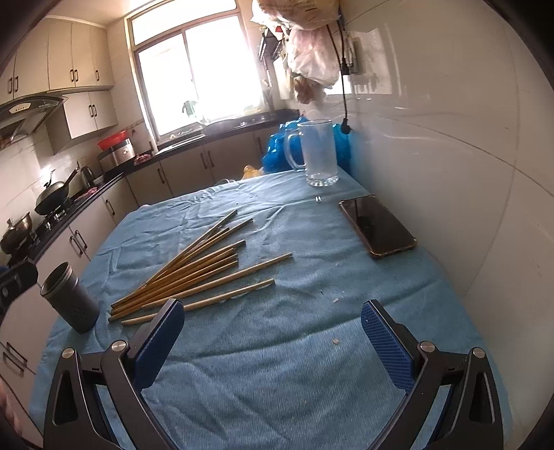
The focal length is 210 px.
<question>So how far away from us is the spot at 423,210 in this picture? Round it.</question>
<answer>Approx. 15 inches</answer>
<question>Depth reading at the spot at 225,239? Round it.</question>
<answer>Approx. 15 inches</answer>
<question>Which is further into the scene, the spot at 118,113 or the spot at 209,230?</question>
<answer>The spot at 118,113</answer>
<question>Of the spot at 283,310 and the spot at 398,154, is the latter farther from the camera? Yes or no?</question>
<answer>Yes</answer>
<question>Quick one: depth of the spot at 290,141? Round it.</question>
<answer>Approx. 19 inches</answer>
<question>How long would a straight line from the spot at 290,141 to the spot at 398,154 be? Round it.</question>
<answer>Approx. 11 inches</answer>
